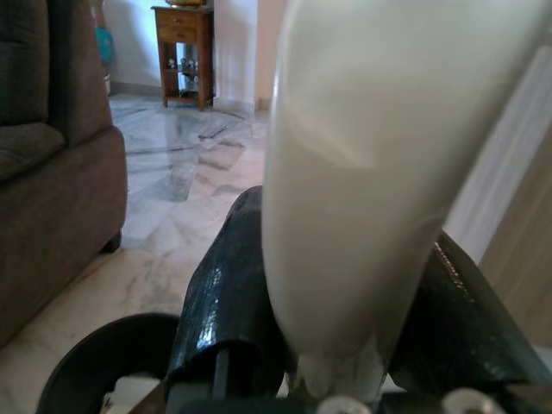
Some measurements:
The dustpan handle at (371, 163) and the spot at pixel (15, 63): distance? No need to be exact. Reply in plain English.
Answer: In the real scene, the dustpan handle at (371, 163) and the spot at pixel (15, 63) are separated by 0.96 metres, point to point.
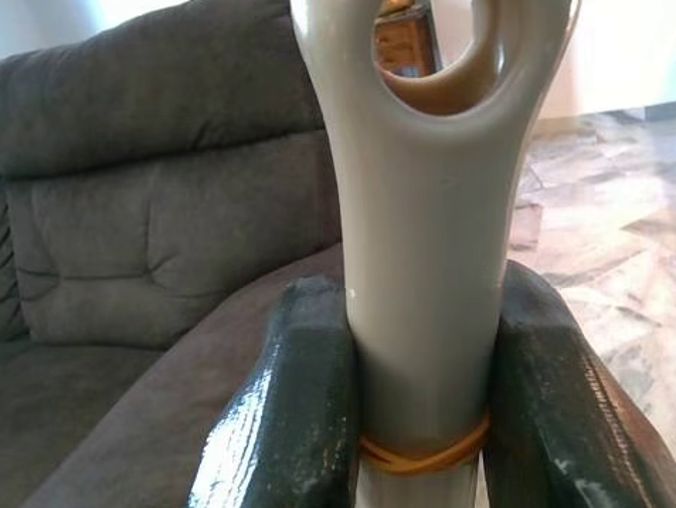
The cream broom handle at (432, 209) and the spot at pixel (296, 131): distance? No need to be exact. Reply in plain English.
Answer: In the real scene, the cream broom handle at (432, 209) and the spot at pixel (296, 131) are separated by 0.81 metres, point to point.
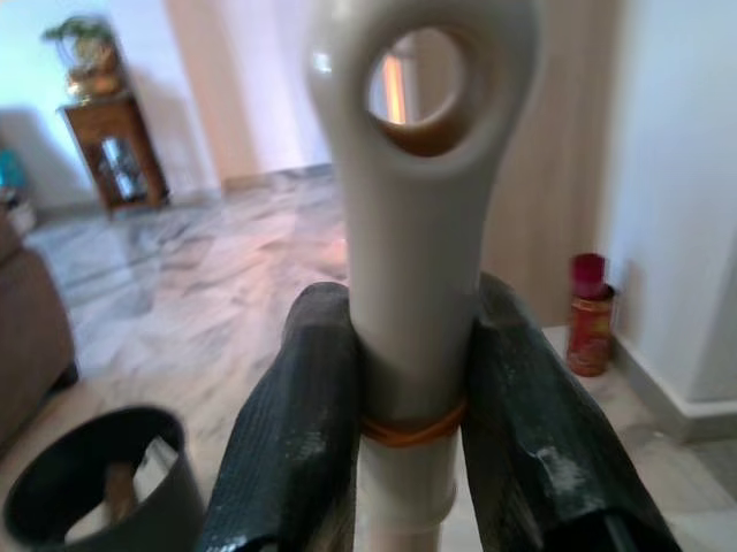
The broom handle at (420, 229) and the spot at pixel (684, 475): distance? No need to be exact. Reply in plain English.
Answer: In the real scene, the broom handle at (420, 229) and the spot at pixel (684, 475) are separated by 1.08 metres, point to point.
